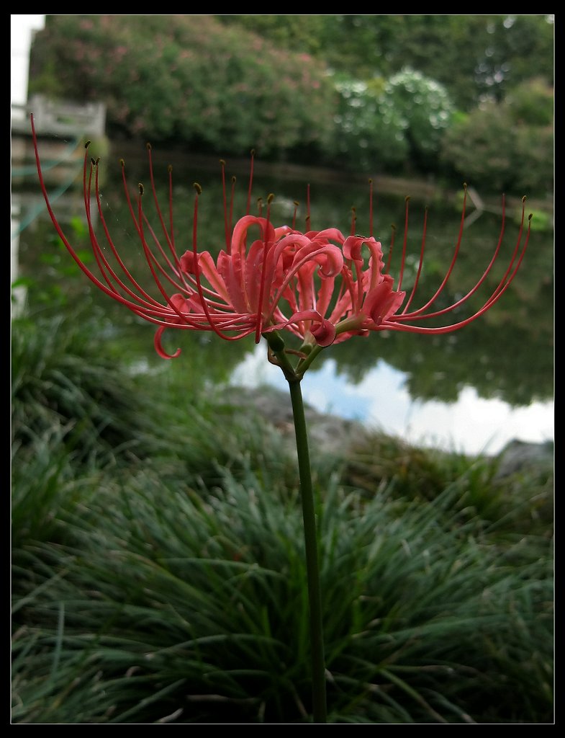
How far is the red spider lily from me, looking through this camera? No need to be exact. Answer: Around 0.40 m
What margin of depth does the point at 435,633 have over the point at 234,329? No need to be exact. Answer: Around 0.19 m
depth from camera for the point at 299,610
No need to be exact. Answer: Around 0.58 m
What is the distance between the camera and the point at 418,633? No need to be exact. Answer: Around 0.60 m
